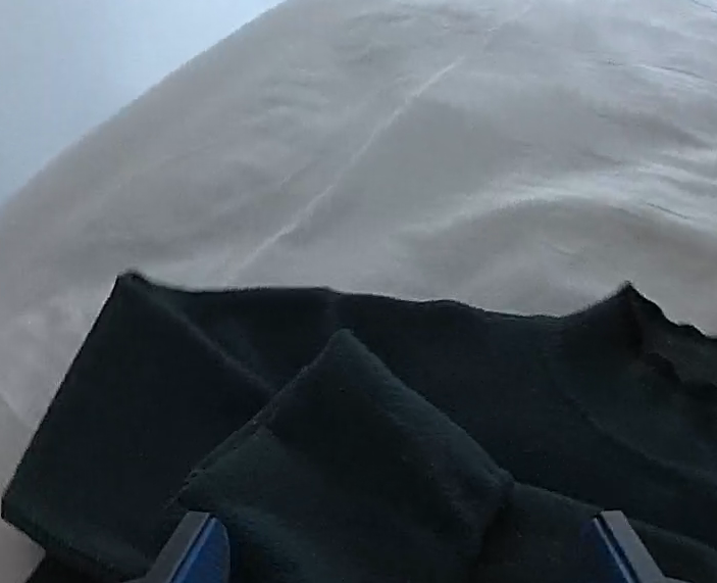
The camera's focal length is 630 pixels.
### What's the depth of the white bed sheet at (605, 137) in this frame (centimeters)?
38.5

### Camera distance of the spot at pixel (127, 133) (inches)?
19.1

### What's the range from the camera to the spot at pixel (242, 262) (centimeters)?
35.3

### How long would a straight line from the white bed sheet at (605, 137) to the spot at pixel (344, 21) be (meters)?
0.302

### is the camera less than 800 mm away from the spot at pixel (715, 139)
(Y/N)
Y

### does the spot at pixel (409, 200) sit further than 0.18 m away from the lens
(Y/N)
Y

